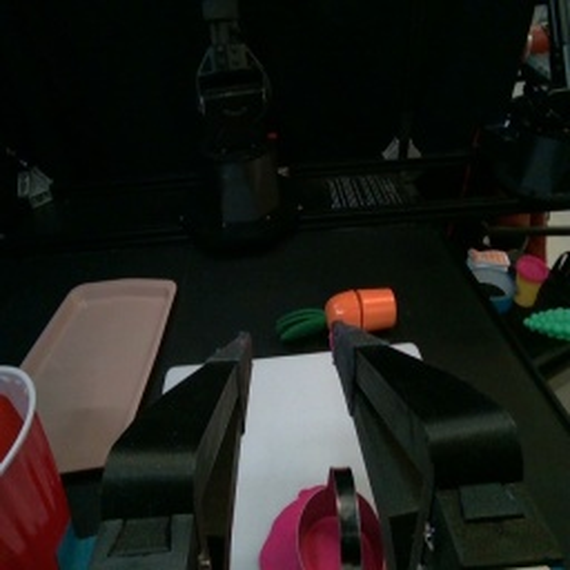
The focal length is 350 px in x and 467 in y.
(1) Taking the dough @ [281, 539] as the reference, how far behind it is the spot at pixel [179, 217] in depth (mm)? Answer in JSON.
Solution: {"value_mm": 340}
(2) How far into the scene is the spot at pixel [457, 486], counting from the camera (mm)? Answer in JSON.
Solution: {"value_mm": 72}
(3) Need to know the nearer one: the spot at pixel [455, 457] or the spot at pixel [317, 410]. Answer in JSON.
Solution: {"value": "spot at pixel [455, 457]"}
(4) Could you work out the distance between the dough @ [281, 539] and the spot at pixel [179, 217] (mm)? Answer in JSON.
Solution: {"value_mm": 444}
